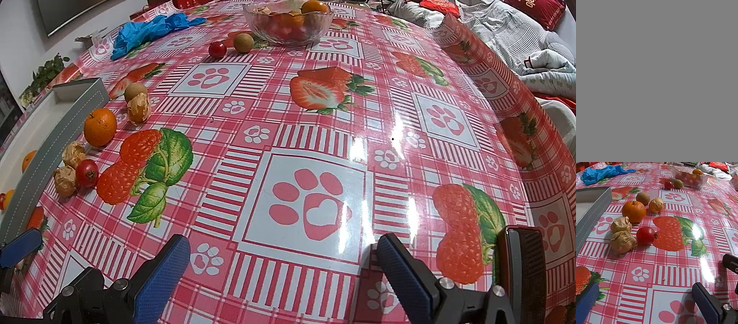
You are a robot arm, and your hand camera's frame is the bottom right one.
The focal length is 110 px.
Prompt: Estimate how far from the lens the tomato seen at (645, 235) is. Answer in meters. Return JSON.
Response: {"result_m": 0.136}

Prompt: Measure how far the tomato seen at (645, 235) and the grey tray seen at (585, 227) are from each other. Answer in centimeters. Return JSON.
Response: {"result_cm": 8.9}

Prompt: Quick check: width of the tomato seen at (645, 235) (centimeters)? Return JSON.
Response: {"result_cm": 2.5}

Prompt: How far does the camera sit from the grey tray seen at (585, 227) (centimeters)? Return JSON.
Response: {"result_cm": 14.6}

